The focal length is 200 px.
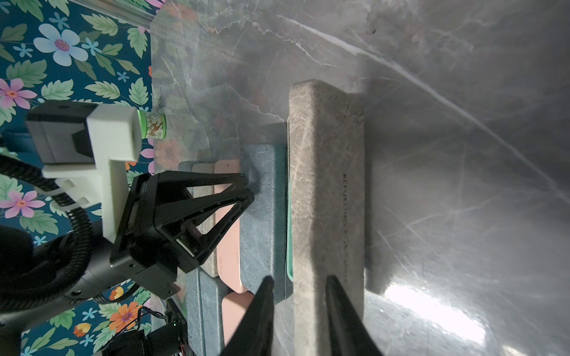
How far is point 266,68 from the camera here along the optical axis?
249 millimetres

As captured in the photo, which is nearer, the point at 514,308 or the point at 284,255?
the point at 514,308

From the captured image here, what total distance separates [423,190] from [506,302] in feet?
0.24

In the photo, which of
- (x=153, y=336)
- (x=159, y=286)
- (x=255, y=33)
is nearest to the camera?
(x=159, y=286)

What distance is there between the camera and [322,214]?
107 millimetres

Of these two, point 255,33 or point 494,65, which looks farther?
point 255,33

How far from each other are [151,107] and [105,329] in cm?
68.7

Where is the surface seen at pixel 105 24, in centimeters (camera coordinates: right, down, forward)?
(-51.0, -38.3, 54.6)

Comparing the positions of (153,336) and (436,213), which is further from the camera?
(153,336)

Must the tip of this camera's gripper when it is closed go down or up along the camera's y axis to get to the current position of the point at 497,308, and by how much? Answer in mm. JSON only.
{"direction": "down", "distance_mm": 25}

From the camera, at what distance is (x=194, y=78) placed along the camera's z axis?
391 mm

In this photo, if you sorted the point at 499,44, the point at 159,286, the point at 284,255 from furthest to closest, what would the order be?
the point at 284,255 → the point at 159,286 → the point at 499,44

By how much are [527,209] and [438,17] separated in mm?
123

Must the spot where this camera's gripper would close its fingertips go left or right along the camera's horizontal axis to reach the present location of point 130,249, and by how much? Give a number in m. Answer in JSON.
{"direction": "left", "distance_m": 0.119}

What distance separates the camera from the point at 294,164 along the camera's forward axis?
4.25 inches

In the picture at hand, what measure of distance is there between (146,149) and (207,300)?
21.64 inches

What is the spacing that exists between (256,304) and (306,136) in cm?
7.4

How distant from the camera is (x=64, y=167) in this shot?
0.406ft

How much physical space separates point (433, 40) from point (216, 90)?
30.4 cm

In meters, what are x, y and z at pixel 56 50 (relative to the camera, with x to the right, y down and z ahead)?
(-0.585, -0.288, 0.497)

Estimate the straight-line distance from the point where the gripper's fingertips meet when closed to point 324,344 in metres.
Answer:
0.04

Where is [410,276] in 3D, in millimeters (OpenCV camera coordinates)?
(90, 72, 150)

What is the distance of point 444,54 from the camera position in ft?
0.43

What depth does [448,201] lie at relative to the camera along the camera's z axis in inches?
5.24

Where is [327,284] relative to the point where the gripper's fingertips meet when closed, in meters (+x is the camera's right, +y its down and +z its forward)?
(0.016, -0.005, -0.007)

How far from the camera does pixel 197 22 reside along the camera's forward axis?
1.229 feet

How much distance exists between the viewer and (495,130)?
117mm
